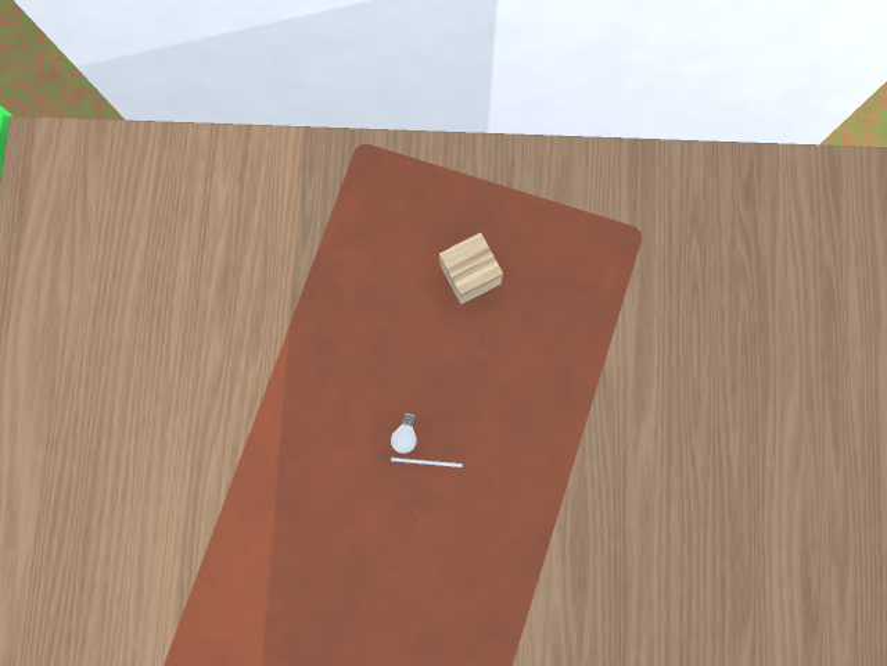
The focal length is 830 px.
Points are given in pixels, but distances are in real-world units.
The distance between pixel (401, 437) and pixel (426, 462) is 4.2 cm.
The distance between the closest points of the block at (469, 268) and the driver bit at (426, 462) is 17.0 cm.
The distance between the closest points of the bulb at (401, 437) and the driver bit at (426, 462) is 0.8 cm.
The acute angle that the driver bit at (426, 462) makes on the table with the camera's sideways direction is 5°.
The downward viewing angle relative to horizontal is 80°.
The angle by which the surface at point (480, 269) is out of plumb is 90°.
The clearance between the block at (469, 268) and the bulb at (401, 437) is 13.1 cm.
